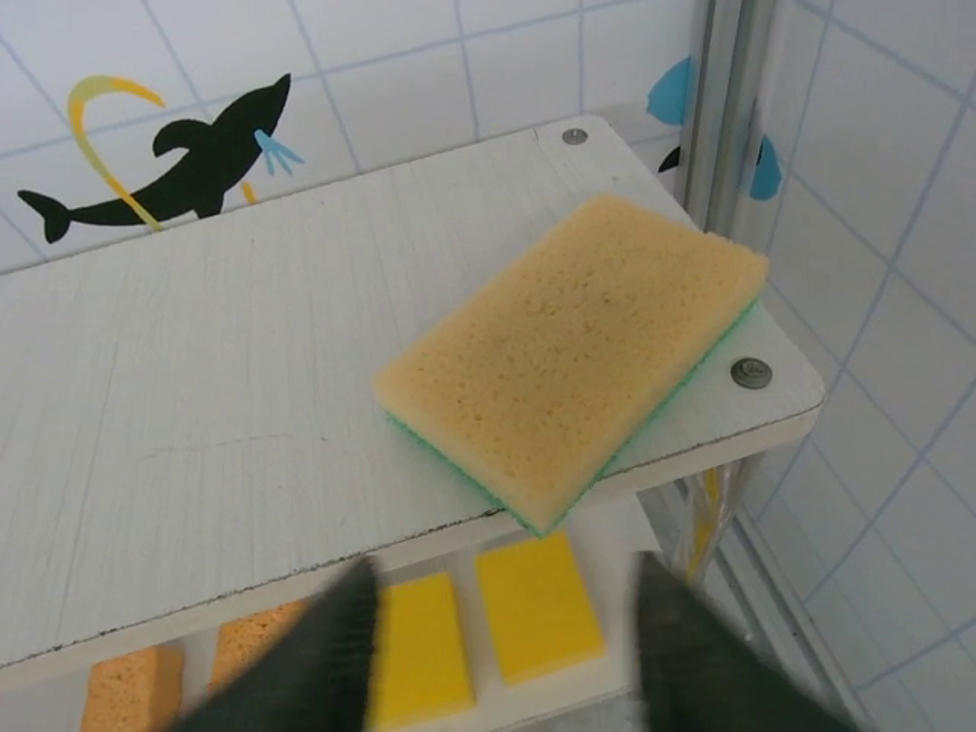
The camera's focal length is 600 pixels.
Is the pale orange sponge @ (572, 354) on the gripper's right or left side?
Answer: right
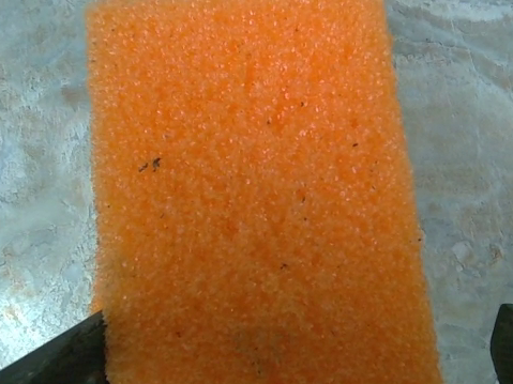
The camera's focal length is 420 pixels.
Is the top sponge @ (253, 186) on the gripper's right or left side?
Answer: left
